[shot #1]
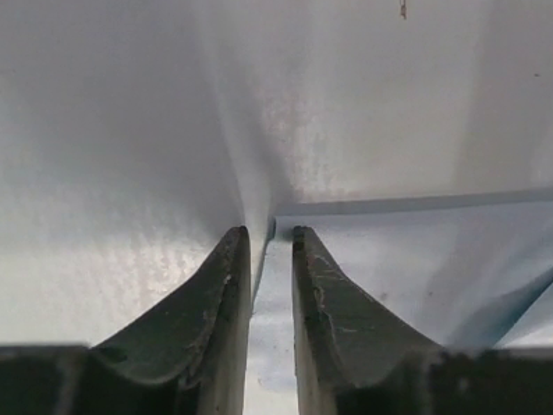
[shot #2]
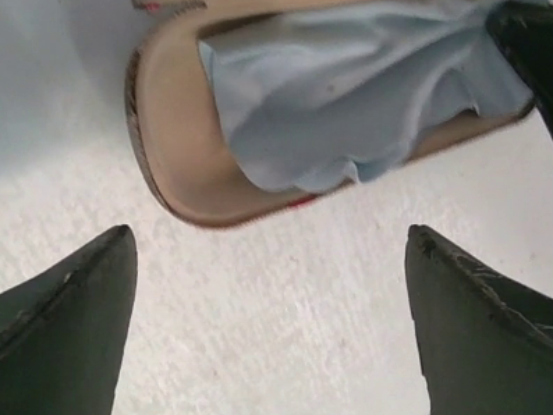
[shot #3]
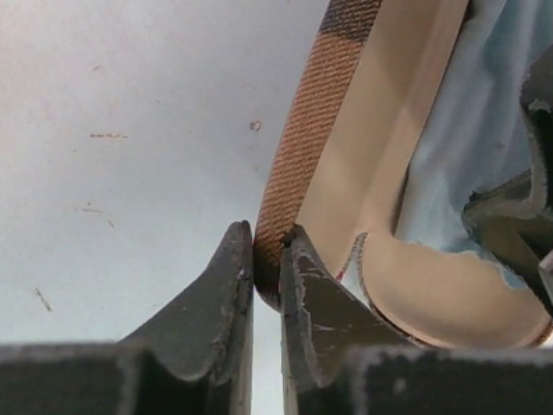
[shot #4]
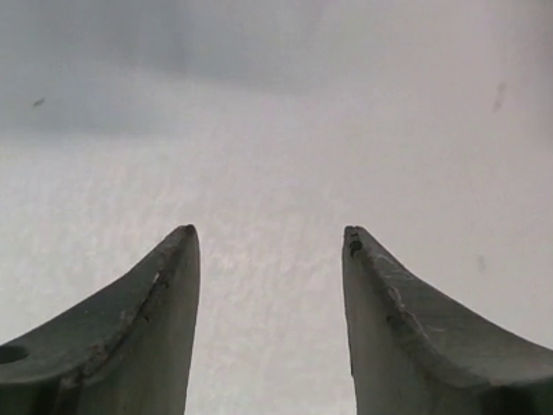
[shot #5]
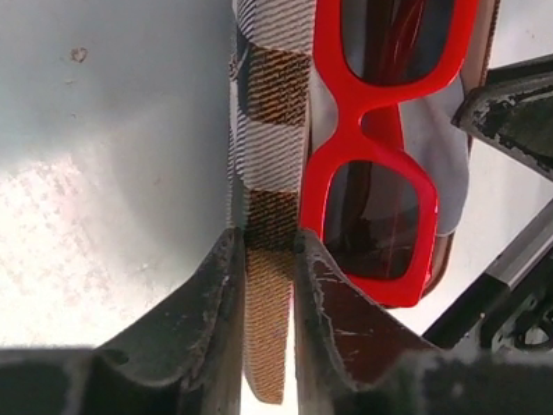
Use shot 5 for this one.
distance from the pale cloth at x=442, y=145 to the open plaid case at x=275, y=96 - 0.084 m
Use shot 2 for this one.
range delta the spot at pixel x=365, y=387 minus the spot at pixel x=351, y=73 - 0.090 m
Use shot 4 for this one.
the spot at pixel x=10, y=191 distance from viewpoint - 0.166 m
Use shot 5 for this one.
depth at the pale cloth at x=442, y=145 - 0.192 m
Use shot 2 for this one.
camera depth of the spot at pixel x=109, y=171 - 0.176 m
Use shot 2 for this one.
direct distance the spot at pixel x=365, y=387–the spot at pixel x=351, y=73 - 0.157 m
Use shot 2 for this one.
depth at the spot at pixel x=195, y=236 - 0.201 m
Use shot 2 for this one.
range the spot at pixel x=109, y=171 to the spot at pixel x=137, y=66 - 0.036 m
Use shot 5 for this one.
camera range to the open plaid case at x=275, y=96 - 0.127 m
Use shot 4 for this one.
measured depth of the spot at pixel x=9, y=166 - 0.163 m
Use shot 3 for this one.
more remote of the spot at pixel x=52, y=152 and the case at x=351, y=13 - the spot at pixel x=52, y=152
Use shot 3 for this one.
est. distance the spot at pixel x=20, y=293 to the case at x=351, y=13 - 0.171 m
